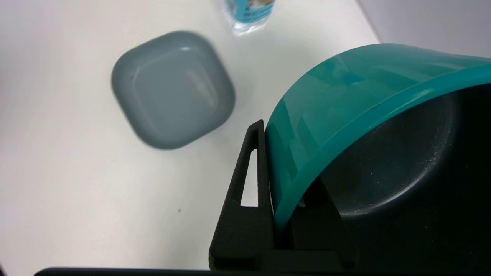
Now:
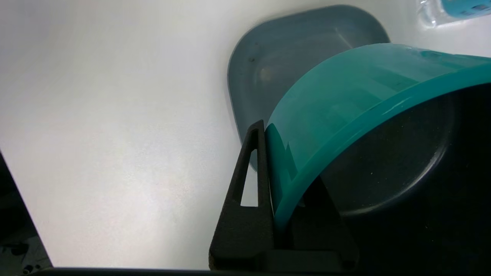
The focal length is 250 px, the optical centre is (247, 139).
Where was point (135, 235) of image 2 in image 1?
[71, 225]
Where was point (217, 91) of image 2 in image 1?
[114, 103]
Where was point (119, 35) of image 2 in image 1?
[37, 83]
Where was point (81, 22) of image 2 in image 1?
[8, 80]
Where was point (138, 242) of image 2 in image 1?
[75, 230]
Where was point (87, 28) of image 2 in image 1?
[13, 83]
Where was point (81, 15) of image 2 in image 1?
[7, 76]
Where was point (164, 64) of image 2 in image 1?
[73, 94]
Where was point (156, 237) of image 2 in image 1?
[88, 221]
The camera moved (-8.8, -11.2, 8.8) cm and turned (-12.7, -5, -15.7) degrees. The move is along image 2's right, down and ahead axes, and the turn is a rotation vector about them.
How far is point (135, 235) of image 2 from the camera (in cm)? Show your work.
Match in image 1: (71, 225)
Lens distortion: small
With the camera's turn undone = (71, 225) rotated by (12.7, 5, 15.7) degrees = (98, 121)
Disparity in y = 121 - 235 = -114 px
Pixels from centre = 121 - 139 = -18 px
Depth = (focal length * move down - pixels from centre * move ahead) / disparity = (250 * (-11.2) - (-18) * 8.8) / (-114) = (-2800 - (-158.4)) / (-114) = -2641.6 / (-114) = 23.2 cm
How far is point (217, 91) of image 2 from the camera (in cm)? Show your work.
Match in image 1: (114, 103)
Lens distortion: small
With the camera's turn undone = (114, 103) rotated by (12.7, 5, 15.7) degrees = (155, 13)
Disparity in y = 13 - 91 = -78 px
Pixels from centre = 13 - 139 = -126 px
Depth = (focal length * move down - pixels from centre * move ahead) / disparity = (250 * (-11.2) - (-126) * 8.8) / (-78) = (-2800 - (-1108.8)) / (-78) = -1691.2 / (-78) = 21.7 cm
